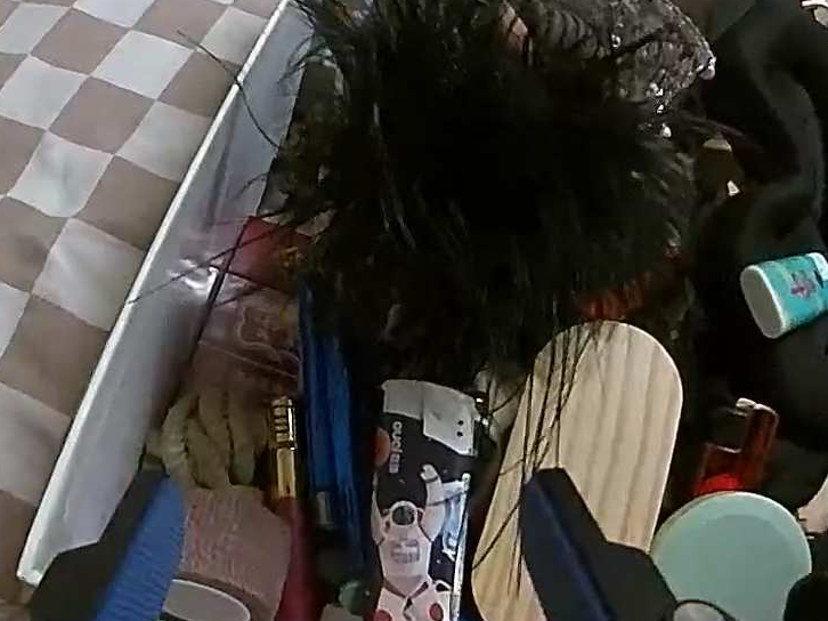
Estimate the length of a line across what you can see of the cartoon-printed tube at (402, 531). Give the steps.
Actual size ≈ 2.4 cm
Edges: (369, 528), (463, 539)
Apparent size = √((463 − 369)² + (539 − 528)²) = 95 px
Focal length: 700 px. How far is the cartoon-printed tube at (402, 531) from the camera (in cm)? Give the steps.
Depth = focal length × actual size / apparent size = 700 × 2.4 / 95 = 17.7 cm
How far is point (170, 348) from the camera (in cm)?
19.1
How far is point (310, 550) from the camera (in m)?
0.199
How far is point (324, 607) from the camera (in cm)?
19.6
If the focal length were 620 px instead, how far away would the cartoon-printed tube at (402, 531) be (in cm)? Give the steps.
Depth = focal length × actual size / apparent size = 620 × 2.4 / 95 = 15.7 cm
